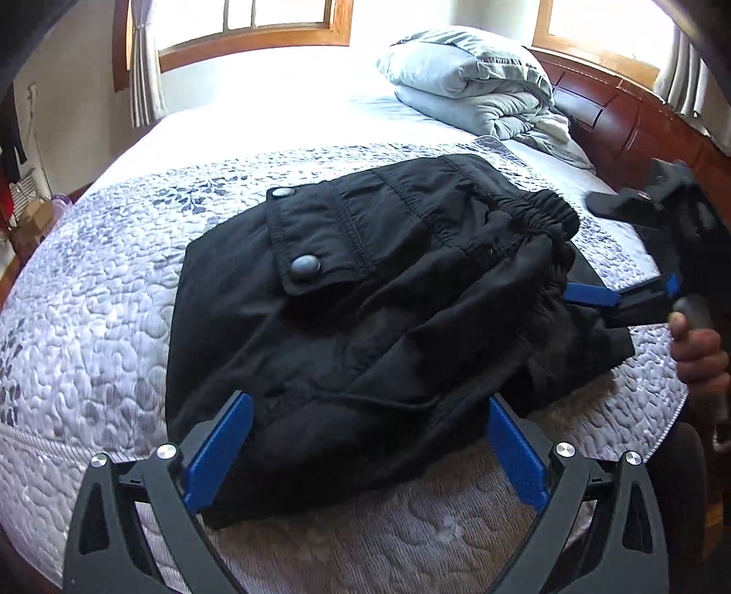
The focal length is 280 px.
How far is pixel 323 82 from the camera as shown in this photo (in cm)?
144.5

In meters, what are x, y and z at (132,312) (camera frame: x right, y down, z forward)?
(-0.238, 0.002, 0.214)

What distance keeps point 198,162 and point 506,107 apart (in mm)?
1075

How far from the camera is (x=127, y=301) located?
8.76 inches

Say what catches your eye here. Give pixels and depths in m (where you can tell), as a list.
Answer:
- dark wooden headboard (631, 123)
- folded grey duvet (470, 87): 0.751 m
- quilted bed (91, 297)
- elastic waistband (531, 215)

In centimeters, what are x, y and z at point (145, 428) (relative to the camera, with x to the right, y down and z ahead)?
(-16.7, 8.9, 15.0)

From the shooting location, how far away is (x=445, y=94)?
800 mm

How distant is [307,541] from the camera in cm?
12.9

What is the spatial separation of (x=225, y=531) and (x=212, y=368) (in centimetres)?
11.2

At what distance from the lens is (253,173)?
461mm

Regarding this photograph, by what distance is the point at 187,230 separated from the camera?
31.6 cm

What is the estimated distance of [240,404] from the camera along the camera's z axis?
0.10 meters

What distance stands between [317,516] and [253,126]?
1021 millimetres

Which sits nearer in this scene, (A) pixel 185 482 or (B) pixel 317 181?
(A) pixel 185 482

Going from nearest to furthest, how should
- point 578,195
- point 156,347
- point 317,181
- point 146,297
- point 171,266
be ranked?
point 156,347 < point 146,297 < point 171,266 < point 317,181 < point 578,195

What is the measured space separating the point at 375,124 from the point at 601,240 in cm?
74.7

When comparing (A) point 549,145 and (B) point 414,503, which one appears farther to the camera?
(A) point 549,145

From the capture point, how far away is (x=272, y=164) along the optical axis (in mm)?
508
